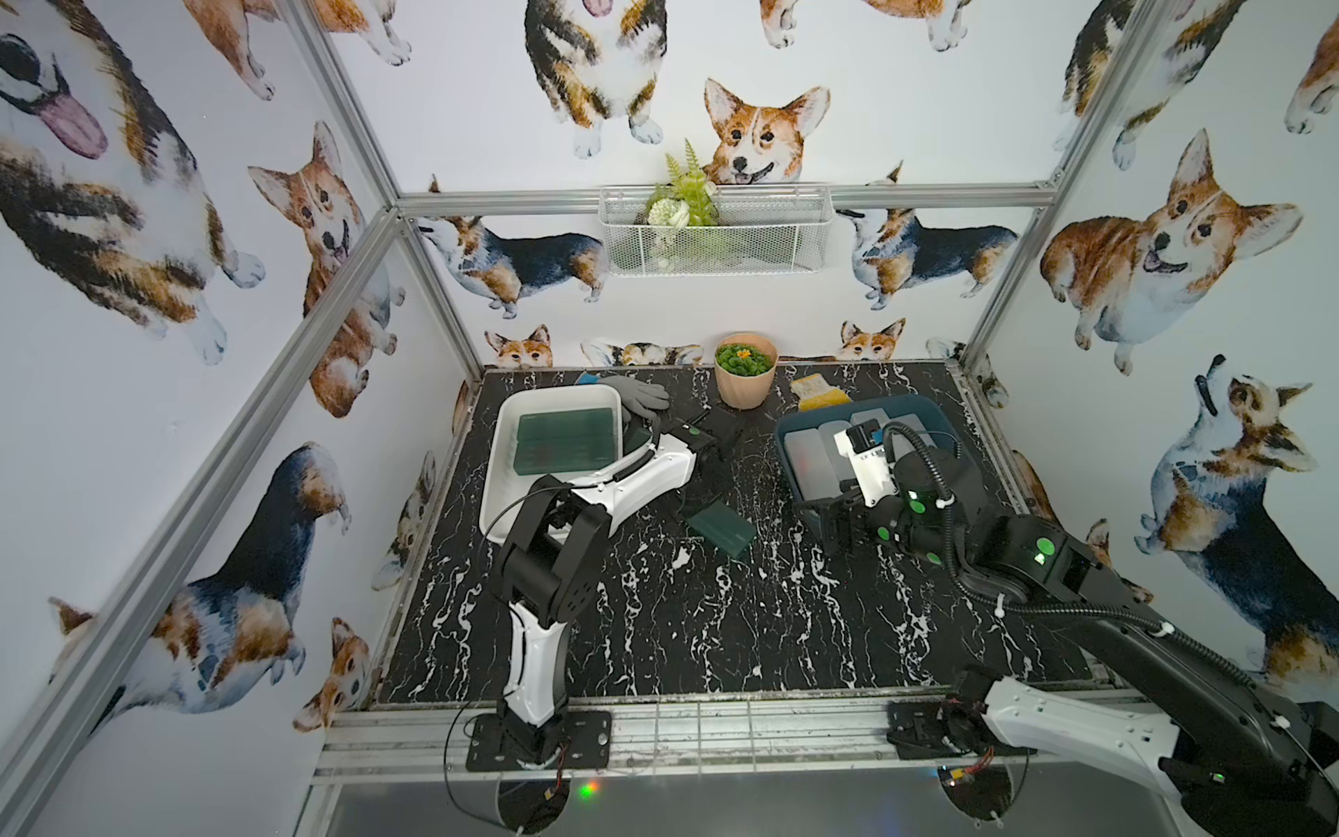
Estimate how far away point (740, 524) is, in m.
0.967
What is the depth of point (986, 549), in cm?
49.5
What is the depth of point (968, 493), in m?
0.462
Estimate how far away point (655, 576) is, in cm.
91.8
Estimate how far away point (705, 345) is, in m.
1.244
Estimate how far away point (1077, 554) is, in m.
0.461
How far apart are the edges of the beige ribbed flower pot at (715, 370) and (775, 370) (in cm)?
12.5
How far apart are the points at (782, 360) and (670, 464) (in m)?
0.711
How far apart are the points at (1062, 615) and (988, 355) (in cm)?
91.4
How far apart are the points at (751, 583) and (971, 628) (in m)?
0.366
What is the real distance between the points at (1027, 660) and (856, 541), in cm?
48.1
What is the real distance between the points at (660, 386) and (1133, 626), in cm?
91.3
